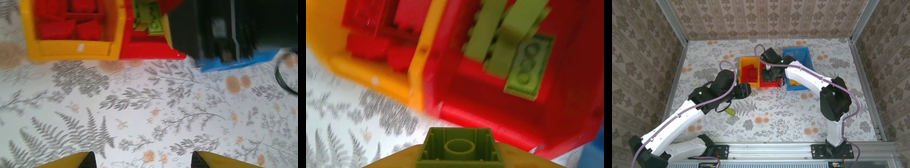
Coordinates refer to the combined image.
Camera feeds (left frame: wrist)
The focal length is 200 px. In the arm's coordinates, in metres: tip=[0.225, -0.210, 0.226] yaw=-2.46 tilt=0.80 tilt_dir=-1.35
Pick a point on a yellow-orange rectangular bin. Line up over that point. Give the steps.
Yellow-orange rectangular bin: at (71, 51)
Going straight down, the gripper lands at: (81, 145)
Offset right in the picture ≈ -0.024 m
Offset up in the picture ≈ 0.123 m
Picture right, in the arm's axes = (cos(yaw), sin(yaw)) = (cos(-2.46), sin(-2.46)) = (-0.777, -0.630)
Picture up, in the arm's axes = (-sin(yaw), cos(yaw)) = (0.630, -0.777)
Move = offset right * picture right + offset up * picture up = -0.024 * (-0.777, -0.630) + 0.123 * (0.630, -0.777) = (0.096, -0.080) m
New position = tip + move = (0.225, -0.210) + (0.096, -0.080) = (0.321, -0.290) m
Length of the move = sqrt(0.096^2 + (-0.080)^2) = 0.125 m
Lined up before moving (within 0.02 m)? 0.125 >= 0.02, so no
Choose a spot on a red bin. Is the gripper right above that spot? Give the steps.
Red bin: at (150, 51)
Going straight down, the gripper lands at: (81, 145)
Offset right in the picture ≈ 0.093 m
Offset up in the picture ≈ 0.140 m
Picture right, in the arm's axes = (cos(yaw), sin(yaw)) = (cos(-2.46), sin(-2.46)) = (-0.777, -0.630)
Picture up, in the arm's axes = (-sin(yaw), cos(yaw)) = (0.630, -0.777)
Move = offset right * picture right + offset up * picture up = 0.093 * (-0.777, -0.630) + 0.140 * (0.630, -0.777) = (0.016, -0.167) m
New position = tip + move = (0.225, -0.210) + (0.016, -0.167) = (0.241, -0.377) m
Length of the move = sqrt(0.016^2 + (-0.167)^2) = 0.168 m
Lined up (within 0.02 m)? 0.168 >= 0.02, so no
